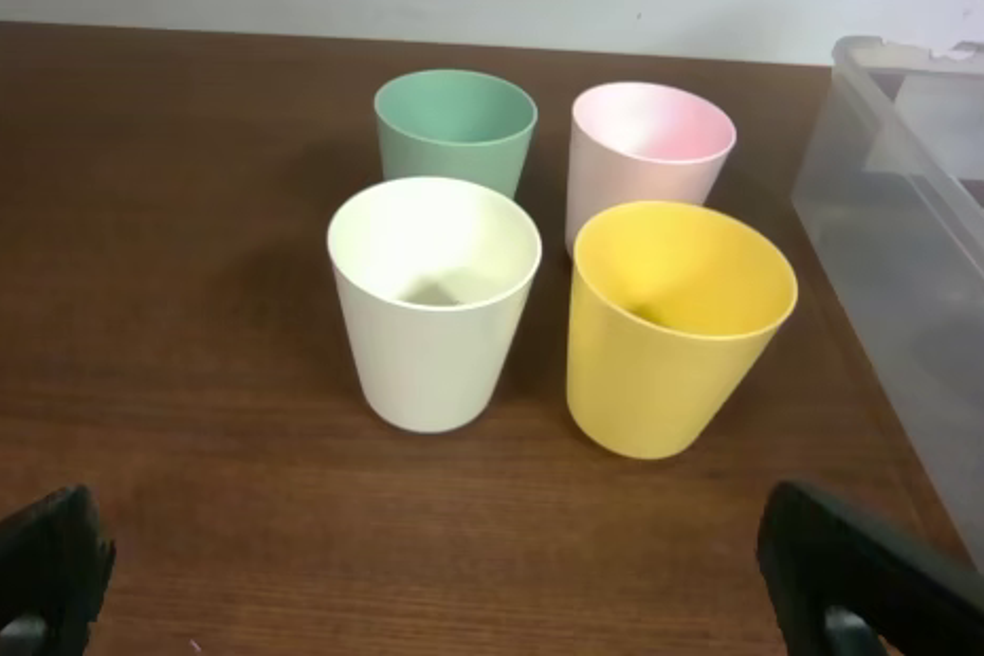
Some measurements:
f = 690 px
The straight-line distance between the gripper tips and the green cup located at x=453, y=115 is 30 centimetres.
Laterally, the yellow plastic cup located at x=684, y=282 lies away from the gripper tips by 10 centimetres to the right.
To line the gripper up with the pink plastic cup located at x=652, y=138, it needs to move 11 centimetres to the right.
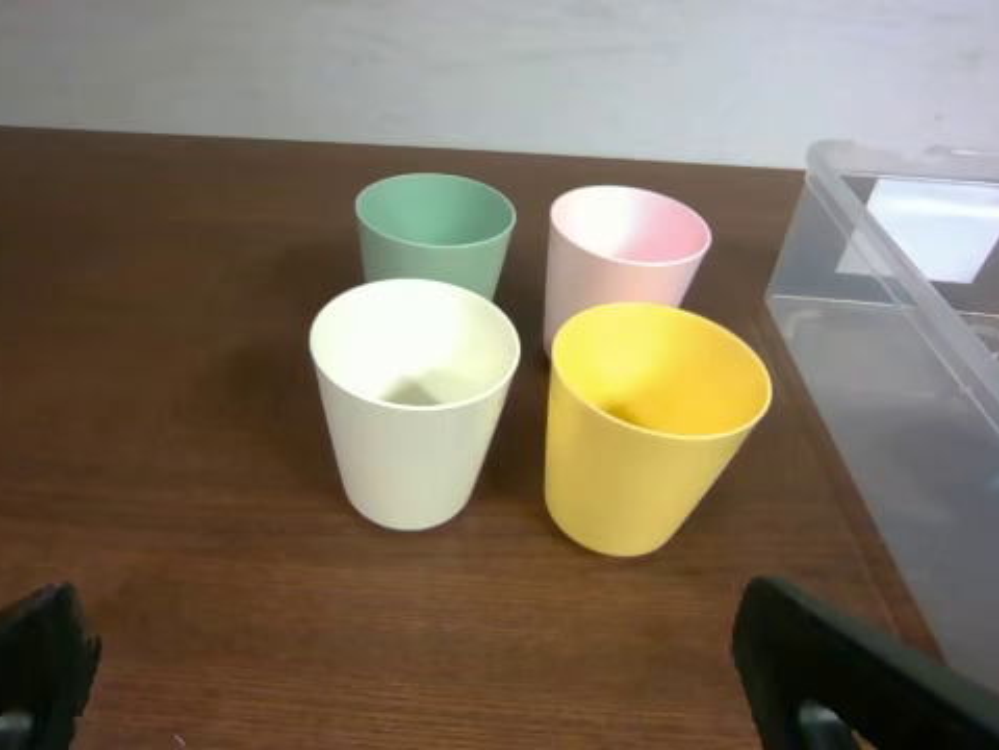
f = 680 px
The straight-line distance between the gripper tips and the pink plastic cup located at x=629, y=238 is 31 centimetres.
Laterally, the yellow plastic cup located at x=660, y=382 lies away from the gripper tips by 10 centimetres to the right.
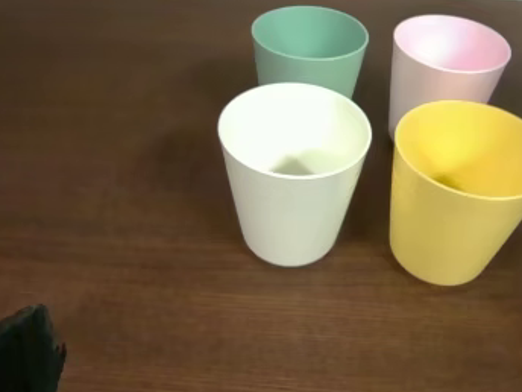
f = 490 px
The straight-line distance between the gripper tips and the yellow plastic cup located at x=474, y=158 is 22 centimetres.
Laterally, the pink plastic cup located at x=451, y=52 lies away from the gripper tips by 11 centimetres to the right.
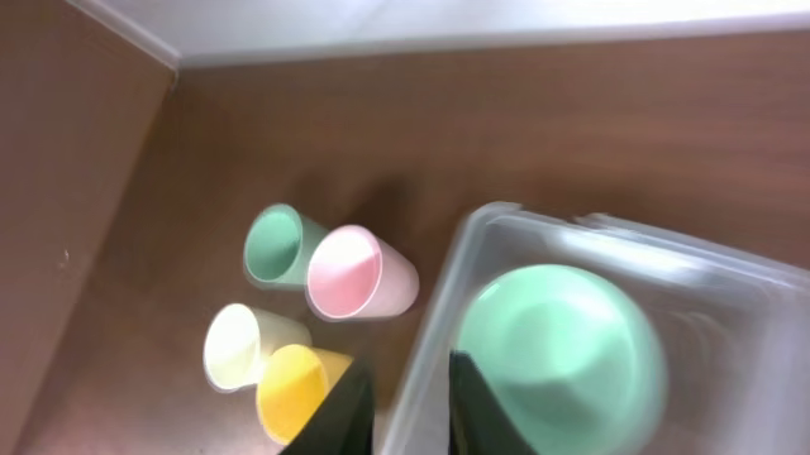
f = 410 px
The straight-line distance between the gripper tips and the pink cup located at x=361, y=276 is 28 centimetres.
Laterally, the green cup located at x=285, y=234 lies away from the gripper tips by 12 centimetres to the left.
